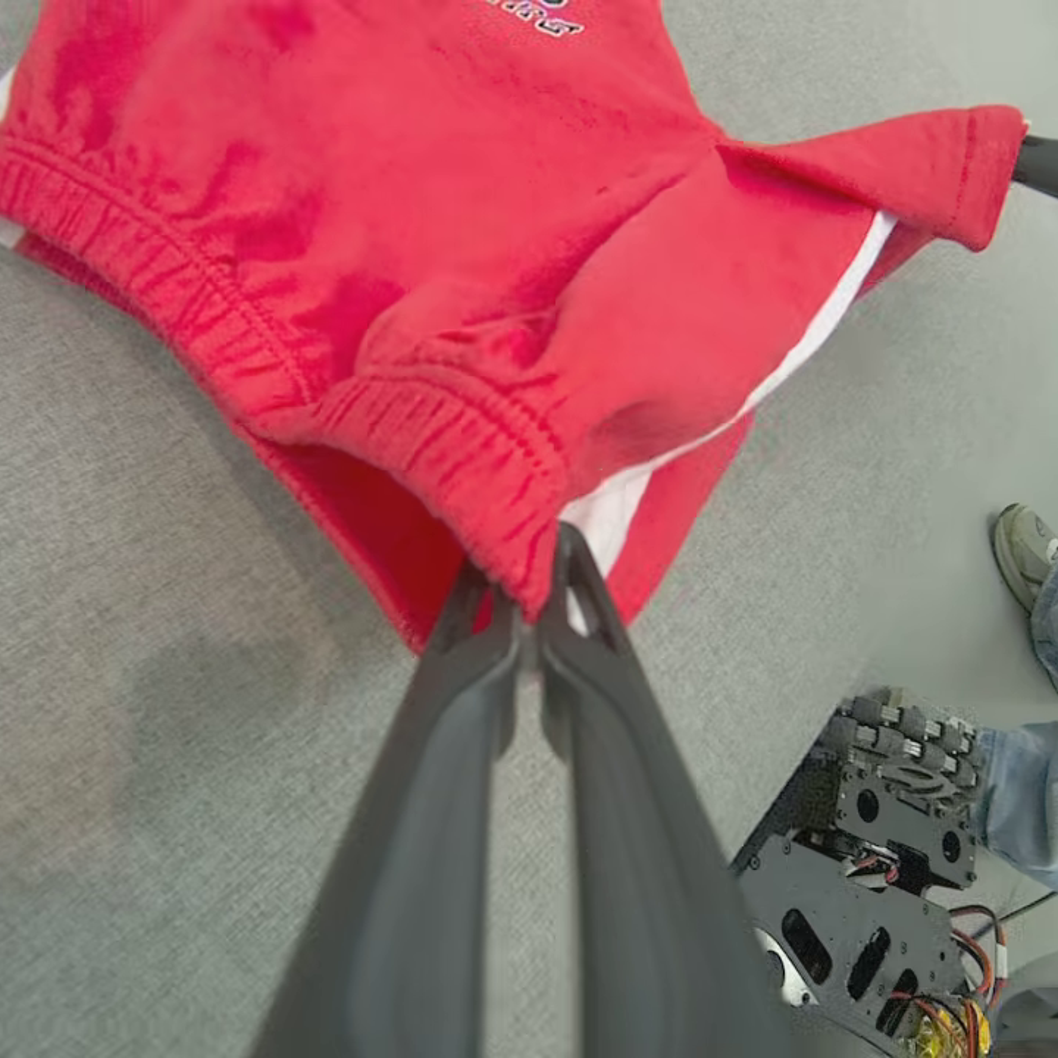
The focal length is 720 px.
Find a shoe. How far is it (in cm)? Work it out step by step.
Position in the image: (1021, 550)
Edge pixels: (993, 522), (1047, 581)
Span in the image = √((1047 − 993)² + (581 − 522)²) = 80 px
True span ≈ 10.8 cm
Depth = focal length × true span / span in the image = 720 × 10.8 / 80 = 97.2 cm
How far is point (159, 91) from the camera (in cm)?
17.4
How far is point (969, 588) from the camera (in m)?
0.921
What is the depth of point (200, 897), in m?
0.172
